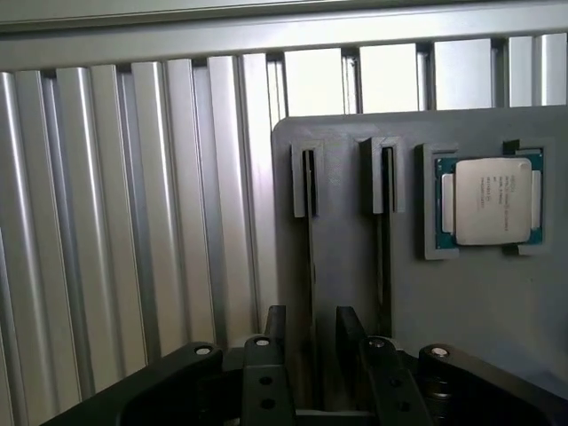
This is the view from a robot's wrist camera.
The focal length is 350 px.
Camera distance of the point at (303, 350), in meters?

about 0.190 m

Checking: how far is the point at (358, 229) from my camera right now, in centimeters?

about 18.3 cm

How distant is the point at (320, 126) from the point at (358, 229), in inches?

about 2.2 in

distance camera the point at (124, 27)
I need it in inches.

about 7.3 in

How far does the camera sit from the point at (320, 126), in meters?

about 0.180 m

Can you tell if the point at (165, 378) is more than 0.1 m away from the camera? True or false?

false

